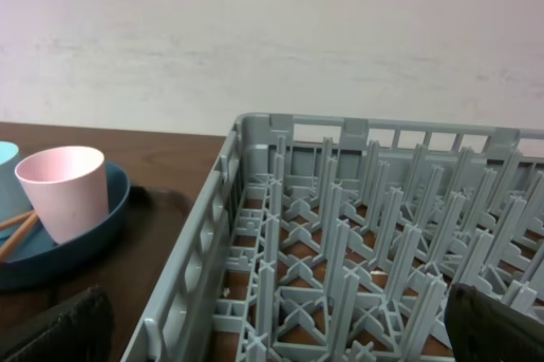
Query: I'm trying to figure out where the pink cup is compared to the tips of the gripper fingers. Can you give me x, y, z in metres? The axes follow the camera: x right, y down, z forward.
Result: (-0.217, -0.055, 0.251)
